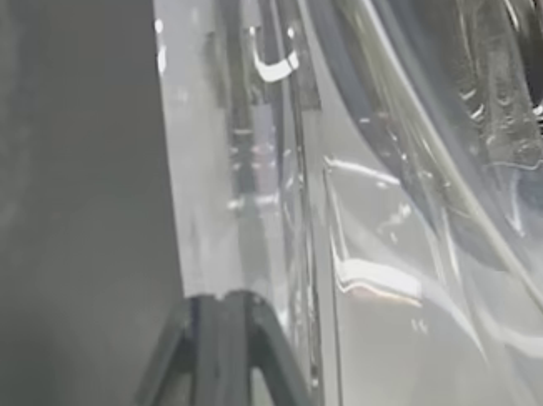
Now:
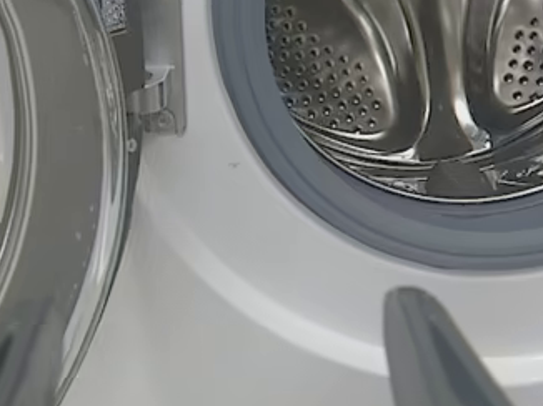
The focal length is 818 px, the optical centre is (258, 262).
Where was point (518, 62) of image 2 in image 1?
out of view
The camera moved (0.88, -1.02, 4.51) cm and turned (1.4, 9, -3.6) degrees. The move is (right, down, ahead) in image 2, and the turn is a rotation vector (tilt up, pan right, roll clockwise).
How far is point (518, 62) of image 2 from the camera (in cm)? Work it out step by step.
Match in image 1: out of view, so can't triangulate
Depth by eye ≈ 85.1 cm
